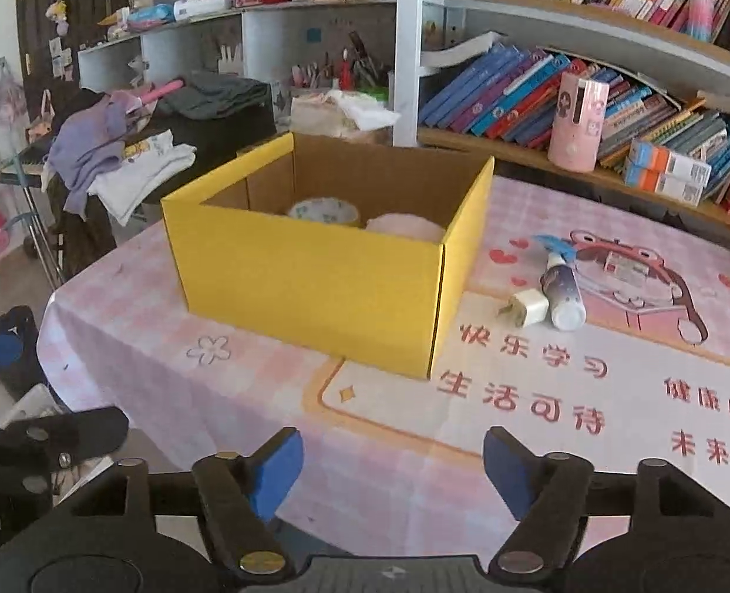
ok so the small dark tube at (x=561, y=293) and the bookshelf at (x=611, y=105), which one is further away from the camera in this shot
The bookshelf is farther.
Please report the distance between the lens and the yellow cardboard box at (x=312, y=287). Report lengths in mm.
The camera is 321 millimetres from the yellow cardboard box at (x=312, y=287).
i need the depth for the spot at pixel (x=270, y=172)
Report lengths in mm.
Its depth is about 474 millimetres.
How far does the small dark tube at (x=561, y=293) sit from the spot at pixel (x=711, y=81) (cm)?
Estimated: 71.9 centimetres.
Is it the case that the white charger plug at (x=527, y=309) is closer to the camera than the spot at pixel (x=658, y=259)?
Yep
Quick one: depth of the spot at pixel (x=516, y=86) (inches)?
27.6 inches, roughly.
